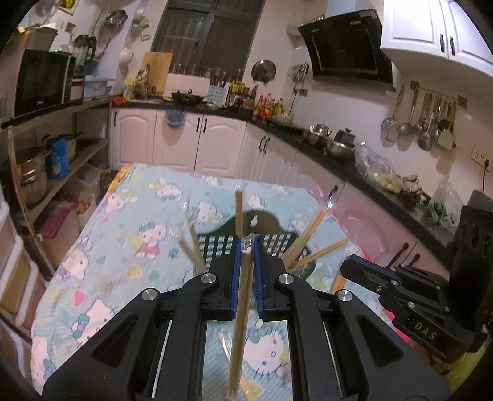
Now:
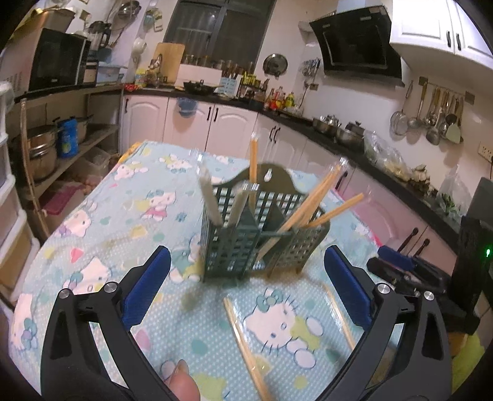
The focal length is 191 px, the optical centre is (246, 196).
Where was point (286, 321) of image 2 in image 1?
[275, 349]
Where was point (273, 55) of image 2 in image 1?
[262, 62]
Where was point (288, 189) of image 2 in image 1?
[275, 230]
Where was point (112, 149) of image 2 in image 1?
[102, 163]
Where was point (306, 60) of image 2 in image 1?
[295, 65]
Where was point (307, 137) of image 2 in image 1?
[296, 149]
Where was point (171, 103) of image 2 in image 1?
[160, 116]
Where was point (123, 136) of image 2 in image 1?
[113, 150]
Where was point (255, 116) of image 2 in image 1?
[244, 125]
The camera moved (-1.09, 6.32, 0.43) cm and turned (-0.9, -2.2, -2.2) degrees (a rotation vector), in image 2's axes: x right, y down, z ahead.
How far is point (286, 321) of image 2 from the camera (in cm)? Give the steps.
In image 1: (275, 349)
Lens distortion: too large to triangulate
Depth ~ 22.4 cm
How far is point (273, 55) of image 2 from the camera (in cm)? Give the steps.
In image 1: (262, 62)
Lens distortion: too large to triangulate
Depth ~ 177.8 cm
